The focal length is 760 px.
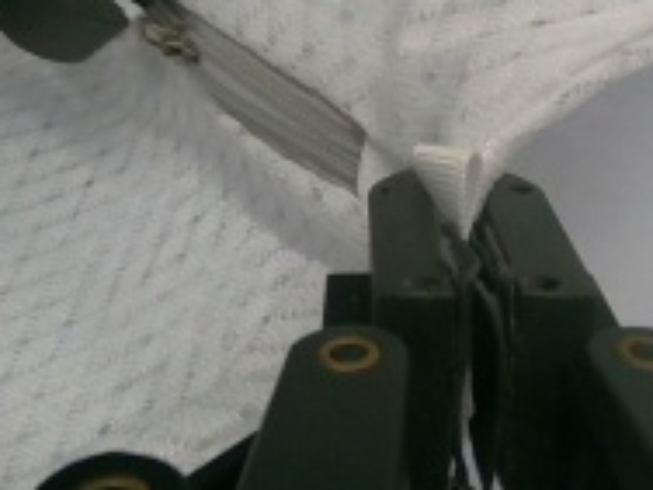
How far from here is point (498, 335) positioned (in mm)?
78

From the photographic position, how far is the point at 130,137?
0.526ft

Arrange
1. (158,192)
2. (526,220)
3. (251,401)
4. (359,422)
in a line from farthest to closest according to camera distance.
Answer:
(158,192), (251,401), (526,220), (359,422)

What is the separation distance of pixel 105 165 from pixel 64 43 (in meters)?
0.035

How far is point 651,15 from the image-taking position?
0.130 m

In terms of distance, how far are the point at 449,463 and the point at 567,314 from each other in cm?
2.0

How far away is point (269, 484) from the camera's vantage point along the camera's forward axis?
2.27 inches

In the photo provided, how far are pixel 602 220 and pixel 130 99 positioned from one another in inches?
4.01

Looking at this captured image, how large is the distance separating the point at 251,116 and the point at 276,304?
1.61 inches

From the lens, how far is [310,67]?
0.475 ft

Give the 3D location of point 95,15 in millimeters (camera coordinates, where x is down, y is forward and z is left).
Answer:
(-37, 123, 37)

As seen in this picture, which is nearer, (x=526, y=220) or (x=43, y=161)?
(x=526, y=220)

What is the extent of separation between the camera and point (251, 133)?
0.150 meters

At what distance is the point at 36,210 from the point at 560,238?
107mm

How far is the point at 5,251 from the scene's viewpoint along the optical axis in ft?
0.483

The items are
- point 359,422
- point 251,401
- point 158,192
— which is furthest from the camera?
point 158,192

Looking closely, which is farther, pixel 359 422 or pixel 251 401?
pixel 251 401

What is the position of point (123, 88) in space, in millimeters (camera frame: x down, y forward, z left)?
(-34, 165, 44)

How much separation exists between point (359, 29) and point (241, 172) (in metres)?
0.036

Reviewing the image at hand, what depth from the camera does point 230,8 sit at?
158 millimetres

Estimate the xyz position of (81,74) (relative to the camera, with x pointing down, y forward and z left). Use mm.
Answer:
(-38, 167, 53)

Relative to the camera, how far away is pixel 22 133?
0.164m

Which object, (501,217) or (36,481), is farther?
(36,481)
